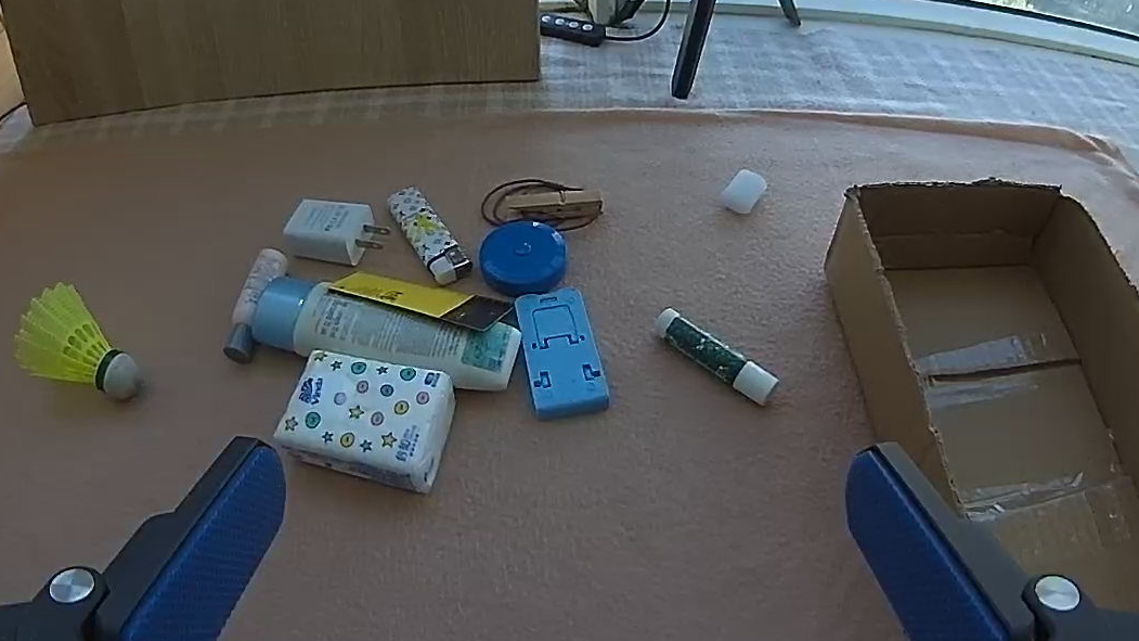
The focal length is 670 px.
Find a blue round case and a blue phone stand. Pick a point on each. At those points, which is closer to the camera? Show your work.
Blue round case: at (522, 256), depth ≈ 37.8 cm
Blue phone stand: at (562, 354), depth ≈ 33.7 cm
Compare the depths: 33.7 < 37.8
Closer to the camera: blue phone stand
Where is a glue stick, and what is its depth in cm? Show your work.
Pixel: (714, 357)
Edge pixels: (657, 318), (772, 395)
Size in pixels = √((772 − 657)² + (395 − 318)²) = 138 px
Real size ≈ 7.1 cm
Distance = focal length × real size / size in pixels = 670 × 7.1 / 138 = 34.5 cm
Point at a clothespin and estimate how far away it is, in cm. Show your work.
Pixel: (555, 205)
Edge pixels: (501, 205), (603, 207)
Size in pixels = √((603 − 501)² + (207 − 205)²) = 102 px
Real size ≈ 6.3 cm
Distance = focal length × real size / size in pixels = 670 × 6.3 / 102 = 41.4 cm
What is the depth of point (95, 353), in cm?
31.2
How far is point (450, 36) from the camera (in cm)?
51.1
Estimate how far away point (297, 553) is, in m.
0.267
